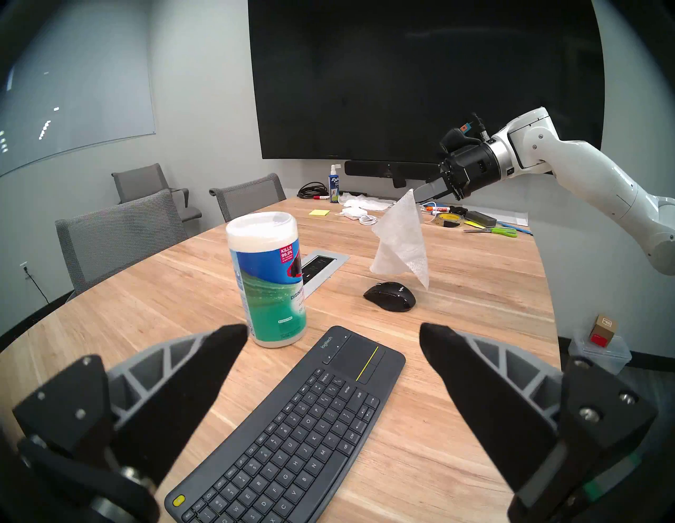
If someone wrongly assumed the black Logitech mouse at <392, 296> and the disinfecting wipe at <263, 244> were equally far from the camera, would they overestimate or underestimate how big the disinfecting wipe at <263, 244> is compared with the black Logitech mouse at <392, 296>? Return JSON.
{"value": "overestimate"}
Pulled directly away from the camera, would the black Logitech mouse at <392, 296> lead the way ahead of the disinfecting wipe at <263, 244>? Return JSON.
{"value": "yes"}
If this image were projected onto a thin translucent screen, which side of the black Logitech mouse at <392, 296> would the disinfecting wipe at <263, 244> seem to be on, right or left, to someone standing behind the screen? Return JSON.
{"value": "right"}
